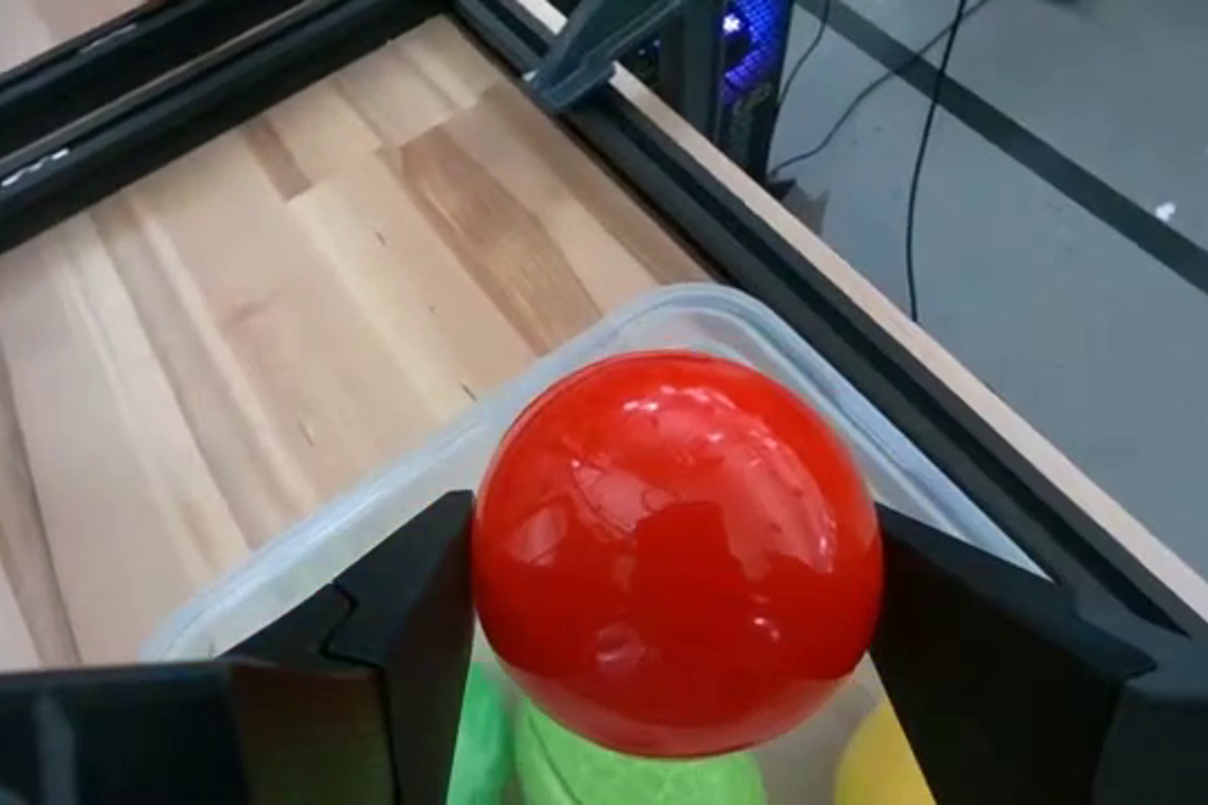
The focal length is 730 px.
* **width across the red ball:** 5 cm
